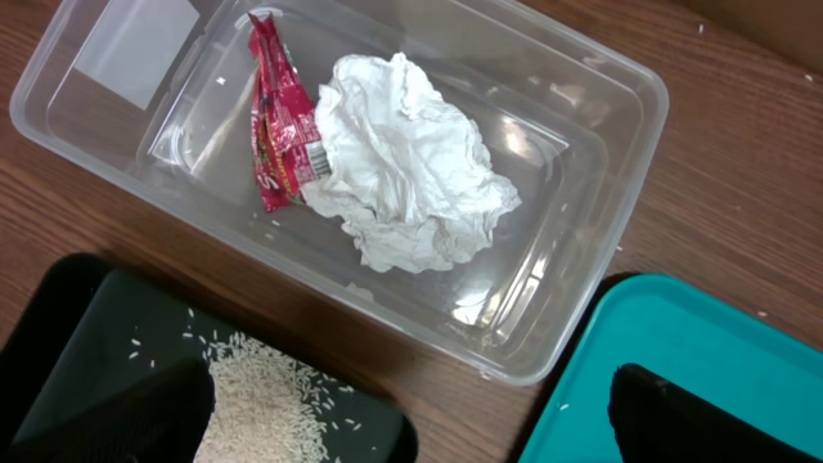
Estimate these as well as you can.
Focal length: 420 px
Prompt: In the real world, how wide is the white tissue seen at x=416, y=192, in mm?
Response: 115 millimetres

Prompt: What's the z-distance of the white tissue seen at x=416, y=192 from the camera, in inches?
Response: 11.3 inches

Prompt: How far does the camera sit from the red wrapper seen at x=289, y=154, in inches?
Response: 11.7 inches

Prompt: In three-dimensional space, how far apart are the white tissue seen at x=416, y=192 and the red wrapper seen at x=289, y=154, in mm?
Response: 94 millimetres

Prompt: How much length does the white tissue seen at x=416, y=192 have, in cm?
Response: 16.4 centimetres

